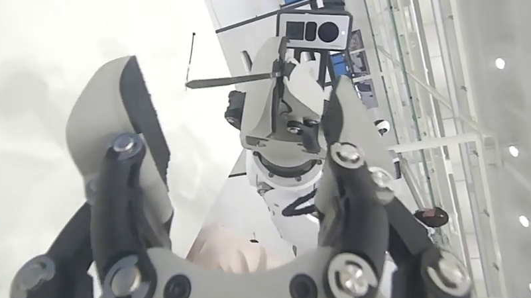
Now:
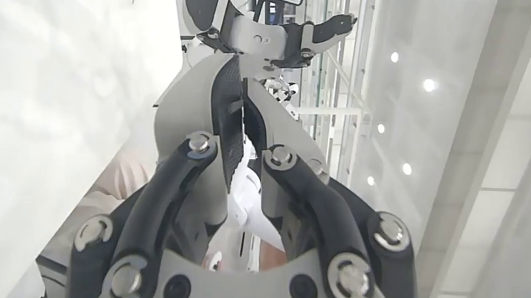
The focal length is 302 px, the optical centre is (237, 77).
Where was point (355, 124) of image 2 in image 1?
[476, 152]
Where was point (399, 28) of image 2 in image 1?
[496, 32]
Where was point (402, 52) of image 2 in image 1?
[508, 56]
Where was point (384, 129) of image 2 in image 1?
[518, 151]
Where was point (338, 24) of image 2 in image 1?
moved
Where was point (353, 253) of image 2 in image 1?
on the gripper
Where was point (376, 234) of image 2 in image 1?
on the gripper
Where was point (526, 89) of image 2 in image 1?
out of view
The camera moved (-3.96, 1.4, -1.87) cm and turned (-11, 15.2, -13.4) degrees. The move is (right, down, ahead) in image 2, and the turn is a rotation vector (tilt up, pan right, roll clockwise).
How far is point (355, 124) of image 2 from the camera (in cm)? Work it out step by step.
Same point in image 1: (476, 152)
Lens distortion: small
With the camera's turn undone = (476, 152) rotated by (11, -15.2, 13.4) degrees = (348, 122)
Disparity in x = 348 - 355 = -7 px, too small to triangulate
Depth by eye ≈ 482.6 cm
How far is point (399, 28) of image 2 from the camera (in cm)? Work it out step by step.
Same point in image 1: (496, 32)
Lens distortion: small
With the camera's turn undone = (496, 32) rotated by (11, -15.2, 13.4) degrees = (394, 29)
Disparity in x = 394 - 399 = -5 px, too small to triangulate
Depth by eye ≈ 405.8 cm
